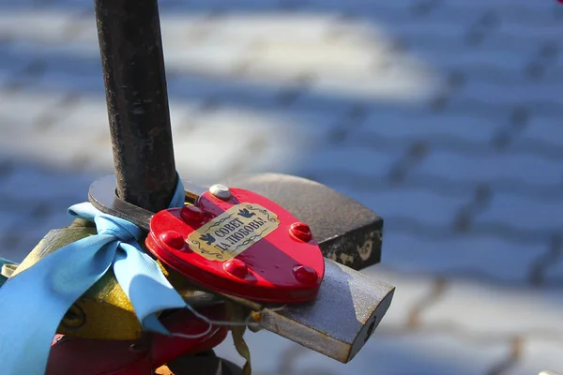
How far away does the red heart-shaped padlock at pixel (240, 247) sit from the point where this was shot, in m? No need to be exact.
0.50 metres
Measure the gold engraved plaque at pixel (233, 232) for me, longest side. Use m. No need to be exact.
0.03 metres
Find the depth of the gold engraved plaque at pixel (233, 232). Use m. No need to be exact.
0.50 metres
